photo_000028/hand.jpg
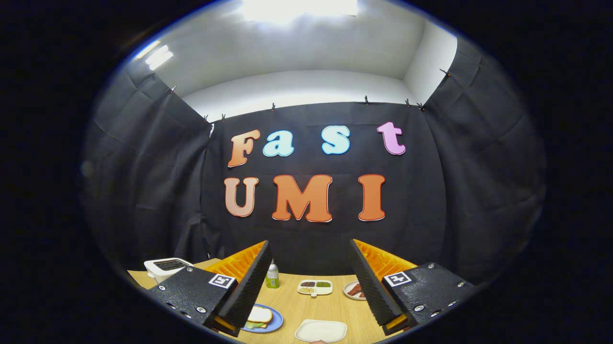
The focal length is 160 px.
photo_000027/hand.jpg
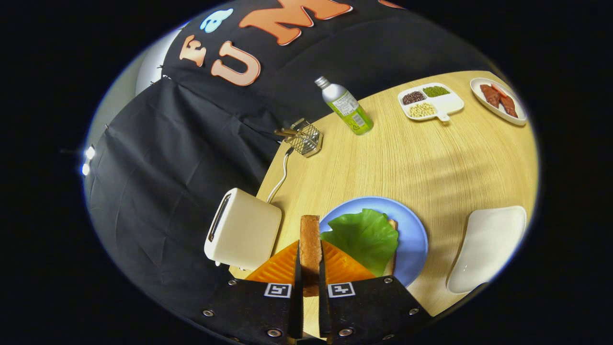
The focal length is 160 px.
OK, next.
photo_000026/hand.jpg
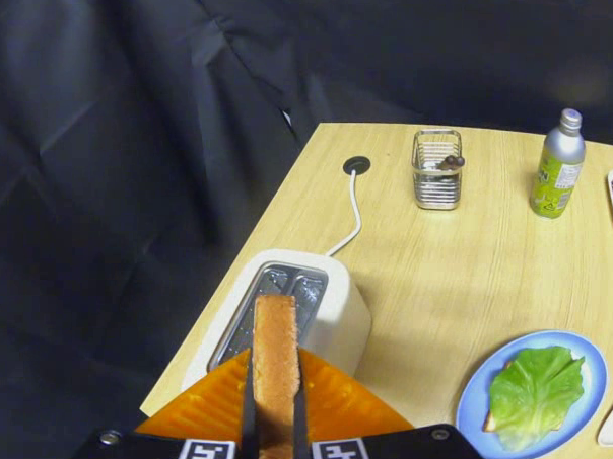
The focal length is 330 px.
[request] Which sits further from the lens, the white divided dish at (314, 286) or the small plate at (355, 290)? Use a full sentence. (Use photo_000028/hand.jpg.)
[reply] Between the small plate at (355, 290) and the white divided dish at (314, 286), the object deeper in the scene is the white divided dish.
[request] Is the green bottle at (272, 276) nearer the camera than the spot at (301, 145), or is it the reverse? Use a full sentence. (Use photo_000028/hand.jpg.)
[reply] Comparing how far the green bottle at (272, 276) and the spot at (301, 145) are from the camera, the nearer is the green bottle at (272, 276).
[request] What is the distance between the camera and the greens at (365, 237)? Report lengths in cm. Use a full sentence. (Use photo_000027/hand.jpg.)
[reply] The estimated depth of the greens at (365, 237) from the camera is 20.0 centimetres.
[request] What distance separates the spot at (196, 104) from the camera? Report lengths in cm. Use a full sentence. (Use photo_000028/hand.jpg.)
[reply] The estimated depth of the spot at (196, 104) from the camera is 174.6 centimetres.
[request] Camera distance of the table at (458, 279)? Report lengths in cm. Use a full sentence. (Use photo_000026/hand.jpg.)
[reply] The table at (458, 279) has a depth from the camera of 43.1 centimetres.
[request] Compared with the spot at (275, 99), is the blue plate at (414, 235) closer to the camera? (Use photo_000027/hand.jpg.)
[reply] Yes.
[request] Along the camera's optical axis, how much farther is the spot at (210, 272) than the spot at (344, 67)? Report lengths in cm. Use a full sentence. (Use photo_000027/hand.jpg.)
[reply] Subtracting the depth of the spot at (344, 67) from that of the spot at (210, 272) gives 19.1 centimetres.
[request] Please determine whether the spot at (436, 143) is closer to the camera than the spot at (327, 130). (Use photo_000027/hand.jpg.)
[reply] Yes.
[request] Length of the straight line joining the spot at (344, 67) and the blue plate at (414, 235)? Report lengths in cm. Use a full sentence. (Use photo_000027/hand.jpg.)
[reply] The actual distance between the spot at (344, 67) and the blue plate at (414, 235) is close to 63.5 centimetres.
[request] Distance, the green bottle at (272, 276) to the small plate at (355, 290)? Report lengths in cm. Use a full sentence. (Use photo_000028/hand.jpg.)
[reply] The green bottle at (272, 276) and the small plate at (355, 290) are 37.2 centimetres apart.
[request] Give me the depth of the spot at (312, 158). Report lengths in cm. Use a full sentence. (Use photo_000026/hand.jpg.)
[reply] The camera sees the spot at (312, 158) at a depth of 71.1 centimetres.
